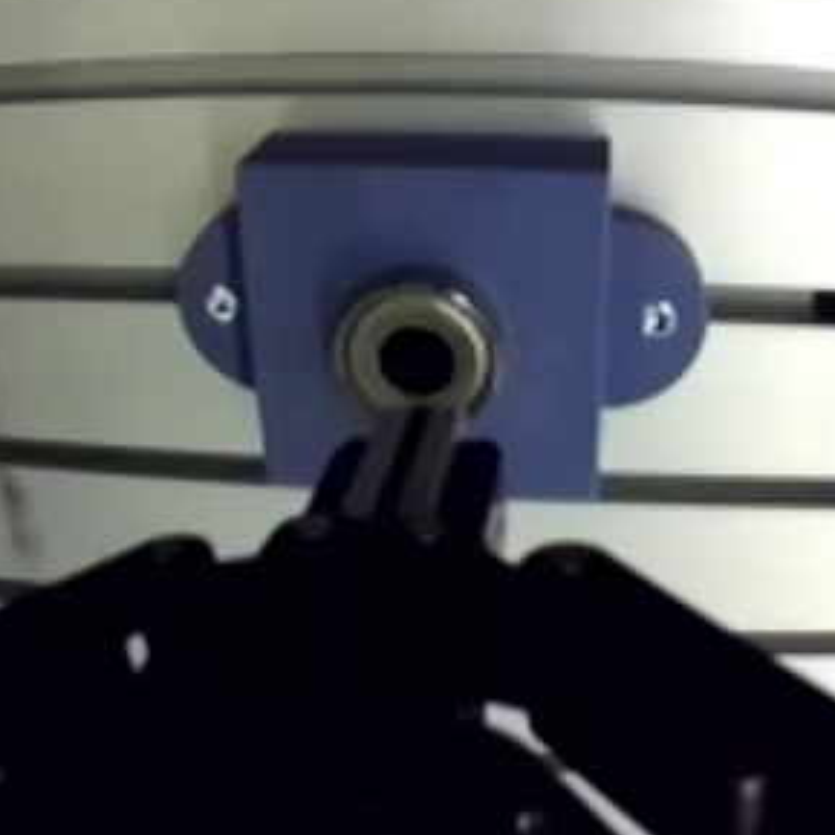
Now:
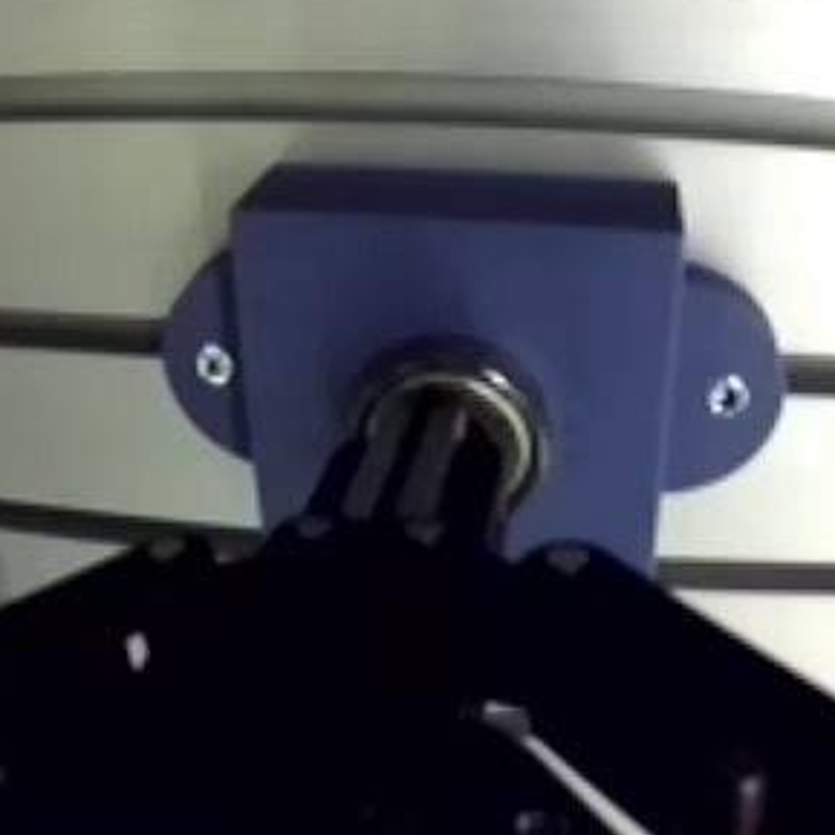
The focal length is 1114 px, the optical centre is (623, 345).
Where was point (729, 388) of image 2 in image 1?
[660, 313]
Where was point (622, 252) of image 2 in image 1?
[563, 196]
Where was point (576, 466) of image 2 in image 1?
[528, 382]
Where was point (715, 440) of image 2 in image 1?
[648, 360]
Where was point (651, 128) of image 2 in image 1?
[591, 93]
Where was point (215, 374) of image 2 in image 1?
[223, 312]
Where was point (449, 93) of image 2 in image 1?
[417, 69]
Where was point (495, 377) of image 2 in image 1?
[457, 297]
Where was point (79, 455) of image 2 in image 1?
[102, 394]
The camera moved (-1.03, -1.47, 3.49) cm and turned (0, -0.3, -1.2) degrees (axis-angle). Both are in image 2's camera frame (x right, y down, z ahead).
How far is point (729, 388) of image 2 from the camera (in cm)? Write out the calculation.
Same point in image 1: (660, 313)
Lens distortion: small
Corrected for the turn = (660, 313) rotated by (0, 0.3, 1.2) degrees = (667, 314)
Disparity in y = 314 − 388 = -74 px
Pixels from centre = 314 − 345 = -31 px
Depth = (focal length × move down − pixels from centre × move ahead) / disparity = (1114 × (-1.47) − (-31) × 3.49) / (-74) = (-1637.58 − (-108.19)) / (-74) = -1529.39 / (-74) = 20.7 cm
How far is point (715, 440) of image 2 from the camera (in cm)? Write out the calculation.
Same point in image 1: (648, 360)
Lens distortion: small
Corrected for the turn = (648, 360) rotated by (0, 0.3, 1.2) degrees = (654, 361)
Disparity in y = 361 − 440 = -79 px
Pixels from centre = 361 − 345 = 16 px
Depth = (focal length × move down − pixels from centre × move ahead) / disparity = (1114 × (-1.47) − 16 × 3.49) / (-79) = (-1637.58 − 55.84) / (-79) = -1693.42 / (-79) = 21.4 cm
